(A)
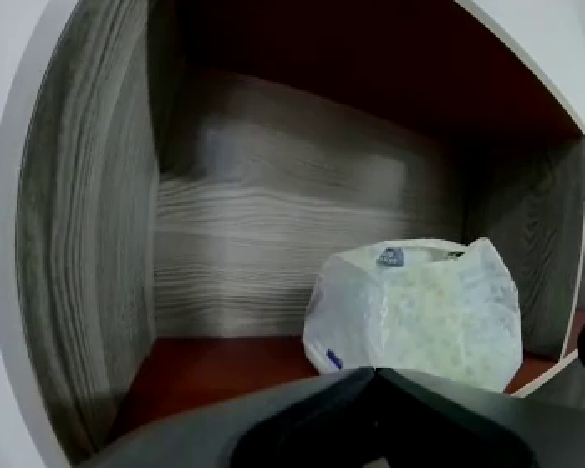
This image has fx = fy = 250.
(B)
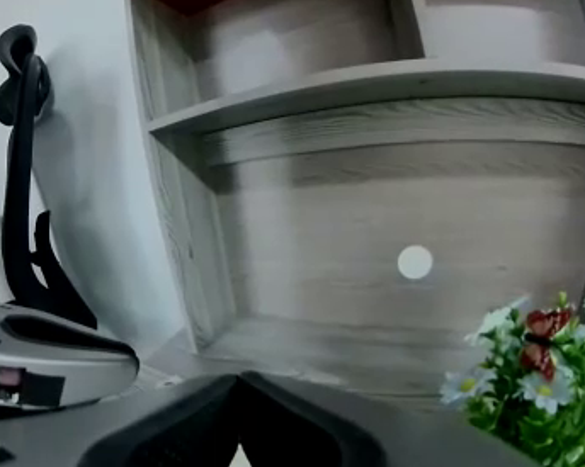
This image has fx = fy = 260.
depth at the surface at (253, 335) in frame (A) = 199 mm
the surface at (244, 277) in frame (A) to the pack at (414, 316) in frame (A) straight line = 126 mm
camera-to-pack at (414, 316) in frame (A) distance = 120 mm
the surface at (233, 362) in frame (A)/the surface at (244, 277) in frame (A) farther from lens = The surface at (244, 277) in frame (A)
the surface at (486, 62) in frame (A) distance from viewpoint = 100 mm
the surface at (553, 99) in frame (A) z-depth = 98 mm
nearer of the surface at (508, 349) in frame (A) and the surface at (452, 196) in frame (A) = The surface at (508, 349) in frame (A)
